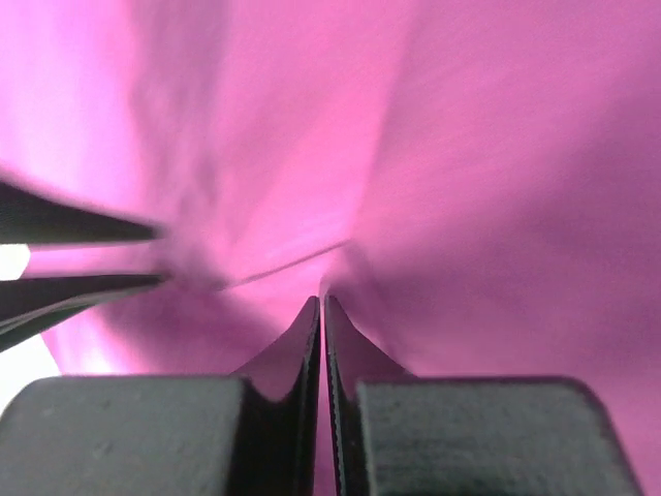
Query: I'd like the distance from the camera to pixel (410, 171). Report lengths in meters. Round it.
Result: The depth is 0.12 meters.
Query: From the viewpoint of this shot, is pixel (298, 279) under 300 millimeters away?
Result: yes
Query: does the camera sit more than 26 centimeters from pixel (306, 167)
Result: no
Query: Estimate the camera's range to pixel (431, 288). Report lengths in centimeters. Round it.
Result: I'd estimate 12 centimeters.
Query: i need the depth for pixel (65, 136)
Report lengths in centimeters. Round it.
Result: It's about 24 centimeters away.
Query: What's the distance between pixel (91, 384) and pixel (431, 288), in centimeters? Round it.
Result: Close to 10 centimeters.
